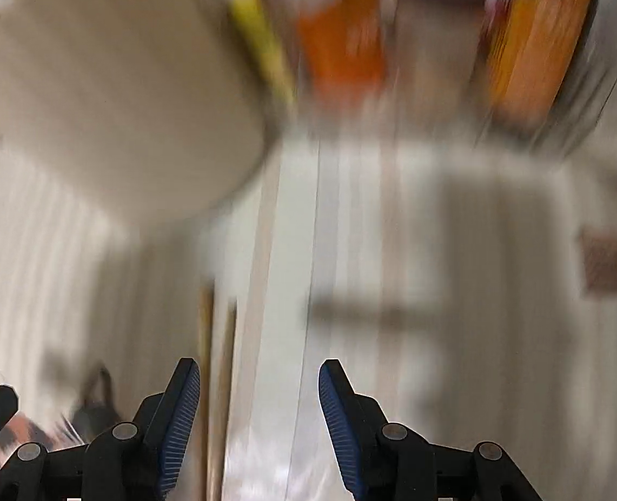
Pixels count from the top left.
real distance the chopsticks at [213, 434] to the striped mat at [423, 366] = 135 millimetres
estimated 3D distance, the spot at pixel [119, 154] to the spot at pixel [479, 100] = 220 millimetres
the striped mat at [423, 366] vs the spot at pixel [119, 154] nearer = The spot at pixel [119, 154]
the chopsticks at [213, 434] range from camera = 180 millimetres
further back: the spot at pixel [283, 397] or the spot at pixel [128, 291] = The spot at pixel [128, 291]
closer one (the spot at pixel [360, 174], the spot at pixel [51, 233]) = The spot at pixel [360, 174]
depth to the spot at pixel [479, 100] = 186 millimetres
